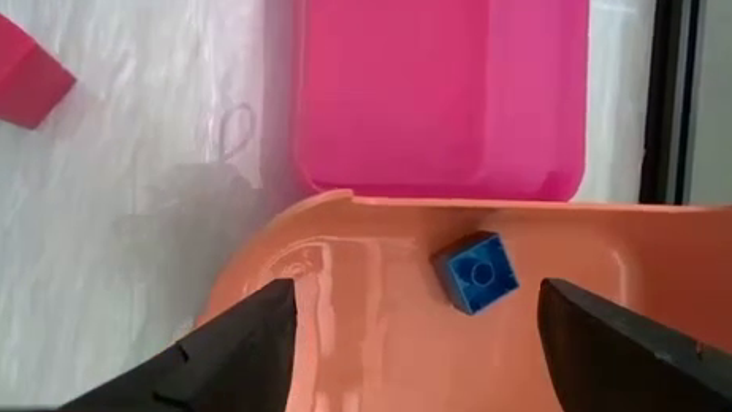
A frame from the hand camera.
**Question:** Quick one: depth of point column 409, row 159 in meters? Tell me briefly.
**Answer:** Depth: 0.273 m.

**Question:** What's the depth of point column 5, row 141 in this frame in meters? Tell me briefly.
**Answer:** Looks like 0.219 m.

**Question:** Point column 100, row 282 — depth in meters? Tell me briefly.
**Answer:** Its depth is about 0.231 m.

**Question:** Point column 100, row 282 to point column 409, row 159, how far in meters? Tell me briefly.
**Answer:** About 0.161 m apart.

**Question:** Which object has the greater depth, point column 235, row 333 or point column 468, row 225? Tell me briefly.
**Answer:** Point column 468, row 225 is the farther one.

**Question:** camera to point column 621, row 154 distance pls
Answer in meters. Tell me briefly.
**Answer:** Roughly 0.314 m from the viewpoint.

